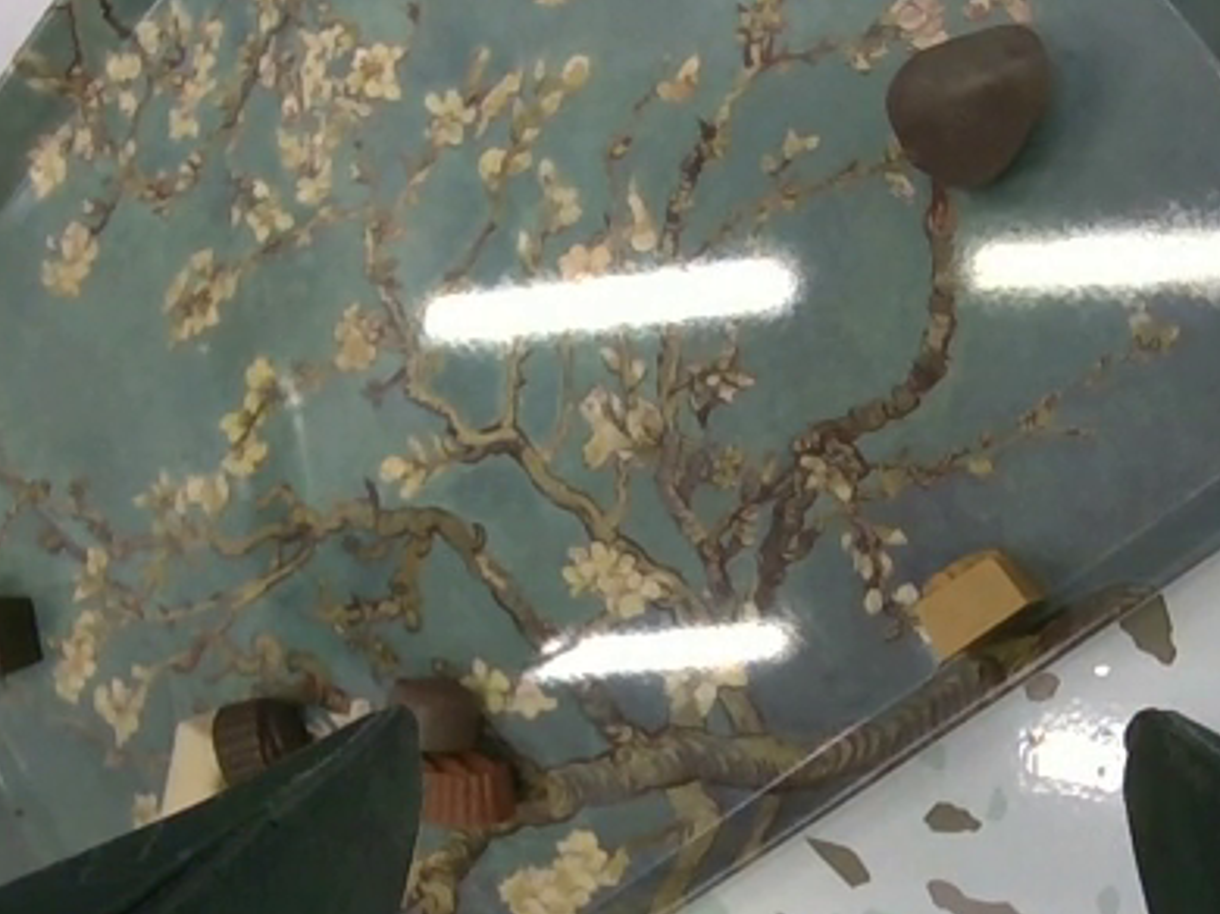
- For someone facing the lens head-on, which arm, right or left, would have to reach across their body to touch the chocolate near x=968, y=101?
- right
- In a per-half count of items, which half's total, left or right, does the chocolate near x=968, y=101 not add to?
- left
